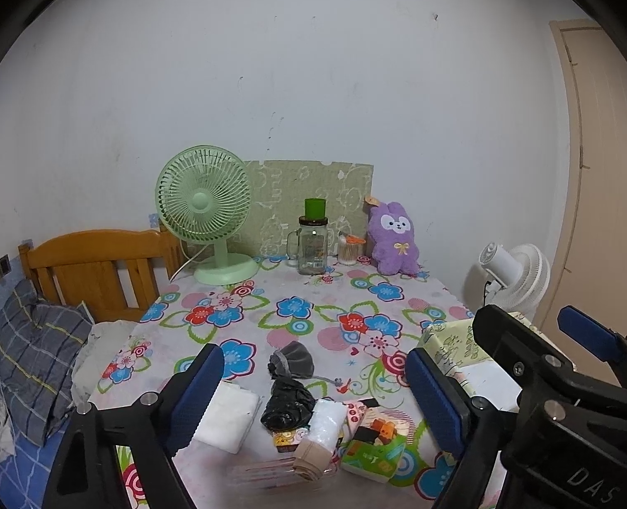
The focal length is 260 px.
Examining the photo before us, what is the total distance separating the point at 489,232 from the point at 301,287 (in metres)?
0.776

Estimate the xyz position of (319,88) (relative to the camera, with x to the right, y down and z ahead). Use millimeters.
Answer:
(18, -480, 622)

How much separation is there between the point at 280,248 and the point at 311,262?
0.551ft

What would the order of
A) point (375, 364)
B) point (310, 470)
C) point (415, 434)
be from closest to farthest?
1. point (310, 470)
2. point (415, 434)
3. point (375, 364)

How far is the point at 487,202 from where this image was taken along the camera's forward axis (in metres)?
0.786

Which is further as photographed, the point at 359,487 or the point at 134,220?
the point at 134,220

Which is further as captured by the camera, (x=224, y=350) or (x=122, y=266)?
(x=122, y=266)

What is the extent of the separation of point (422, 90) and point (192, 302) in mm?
887

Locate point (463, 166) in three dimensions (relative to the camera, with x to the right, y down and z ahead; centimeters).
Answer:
(51.3, -31.6, 73.5)

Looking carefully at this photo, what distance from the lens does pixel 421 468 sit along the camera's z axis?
185 millimetres

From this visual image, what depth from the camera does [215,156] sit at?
46.0 cm

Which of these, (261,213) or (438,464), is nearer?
(438,464)

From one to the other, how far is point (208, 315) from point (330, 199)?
1.547 feet

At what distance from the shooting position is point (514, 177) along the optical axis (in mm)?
758

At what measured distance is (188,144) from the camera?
0.632m

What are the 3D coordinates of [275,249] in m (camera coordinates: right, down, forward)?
(-0.115, -0.017, 0.775)

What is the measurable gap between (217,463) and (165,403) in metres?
0.223

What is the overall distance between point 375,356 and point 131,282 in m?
0.809

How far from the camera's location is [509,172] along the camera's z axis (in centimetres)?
75.1

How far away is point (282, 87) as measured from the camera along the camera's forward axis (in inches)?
24.00

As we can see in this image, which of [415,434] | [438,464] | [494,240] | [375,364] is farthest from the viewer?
[494,240]

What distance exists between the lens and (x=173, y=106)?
58.1cm

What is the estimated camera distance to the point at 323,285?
604mm
